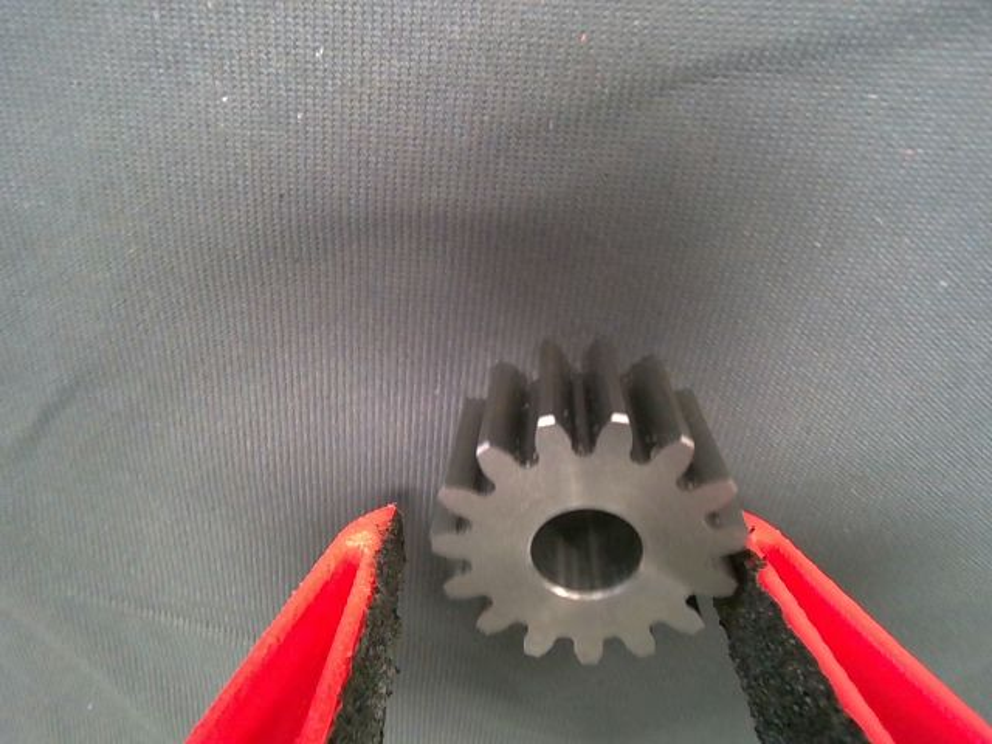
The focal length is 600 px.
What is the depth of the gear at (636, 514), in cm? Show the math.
Real size ≈ 4.0 cm
Opposite edges: (448, 472), (744, 538)
Size in the image = √((744 - 448)² + (538 - 472)²) = 303 px
Distance = focal length · real size / size in the image = 600 · 4.0 / 303 = 7.9 cm
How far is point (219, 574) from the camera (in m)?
0.117
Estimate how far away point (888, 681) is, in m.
0.063
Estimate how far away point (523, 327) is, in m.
0.089
